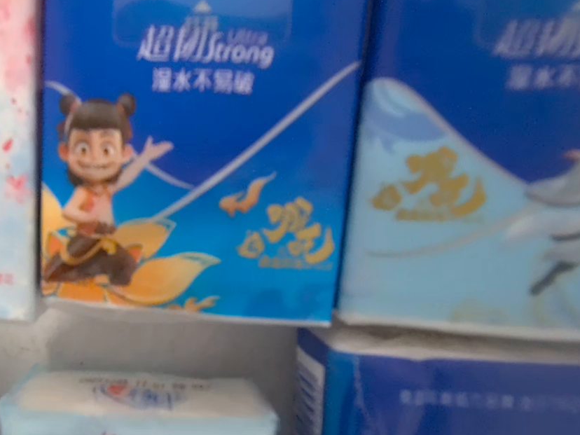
Q: How far from the camera would you say the spot at pixel (217, 40) is? (in mm)
A: 77 mm
Q: What is the true 3D distance from the spot at pixel (398, 141) to the spot at pixel (315, 30)? (in mm)
A: 20 mm
Q: How far is the spot at pixel (398, 141) from where the picture was taken? (in mm)
A: 85 mm
Q: what's the real distance the spot at pixel (66, 355) to the spot at pixel (103, 157)
(in mm)
A: 51 mm
Q: Let me check the distance from the spot at pixel (161, 330) to the spot at pixel (539, 287). (in mm)
A: 68 mm
